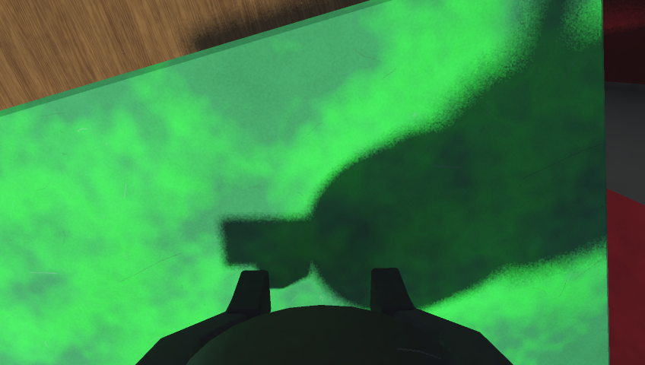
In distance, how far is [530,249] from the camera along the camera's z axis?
0.14 metres

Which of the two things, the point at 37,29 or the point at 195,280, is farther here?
the point at 37,29

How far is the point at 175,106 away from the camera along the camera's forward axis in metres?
0.12

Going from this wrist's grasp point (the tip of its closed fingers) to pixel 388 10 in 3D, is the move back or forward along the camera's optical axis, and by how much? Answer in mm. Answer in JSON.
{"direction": "back", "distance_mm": 20}

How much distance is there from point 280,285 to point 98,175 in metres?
0.08

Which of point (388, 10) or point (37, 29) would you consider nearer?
point (388, 10)

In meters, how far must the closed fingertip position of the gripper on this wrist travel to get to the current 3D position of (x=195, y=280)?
0.05

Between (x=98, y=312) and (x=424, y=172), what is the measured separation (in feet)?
0.45

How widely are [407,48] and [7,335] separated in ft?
0.62

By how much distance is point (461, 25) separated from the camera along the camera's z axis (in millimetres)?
112

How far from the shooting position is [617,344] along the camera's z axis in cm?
62.7

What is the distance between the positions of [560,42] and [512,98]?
0.02 metres

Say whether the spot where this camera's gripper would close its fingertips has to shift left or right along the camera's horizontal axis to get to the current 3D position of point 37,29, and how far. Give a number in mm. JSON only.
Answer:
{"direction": "left", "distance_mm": 720}

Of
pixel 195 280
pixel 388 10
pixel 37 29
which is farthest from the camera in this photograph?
pixel 37 29

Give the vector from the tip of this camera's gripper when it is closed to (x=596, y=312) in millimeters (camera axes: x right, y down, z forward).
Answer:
(113, 15, 18)

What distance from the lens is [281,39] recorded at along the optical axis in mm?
113

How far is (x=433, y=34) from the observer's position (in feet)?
0.37

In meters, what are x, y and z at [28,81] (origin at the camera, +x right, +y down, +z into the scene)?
(-0.777, -0.266, 0.961)

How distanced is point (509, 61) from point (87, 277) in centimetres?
16.9

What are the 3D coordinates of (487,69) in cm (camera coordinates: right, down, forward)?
(5.3, -3.6, 11.7)

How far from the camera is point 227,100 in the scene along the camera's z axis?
0.389 ft

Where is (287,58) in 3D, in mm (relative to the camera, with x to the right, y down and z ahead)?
(-11, -39, 115)

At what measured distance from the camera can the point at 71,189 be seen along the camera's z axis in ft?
0.42

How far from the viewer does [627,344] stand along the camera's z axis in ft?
1.98

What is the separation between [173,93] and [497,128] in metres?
0.11

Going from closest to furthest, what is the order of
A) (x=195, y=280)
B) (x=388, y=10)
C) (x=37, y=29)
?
(x=388, y=10), (x=195, y=280), (x=37, y=29)
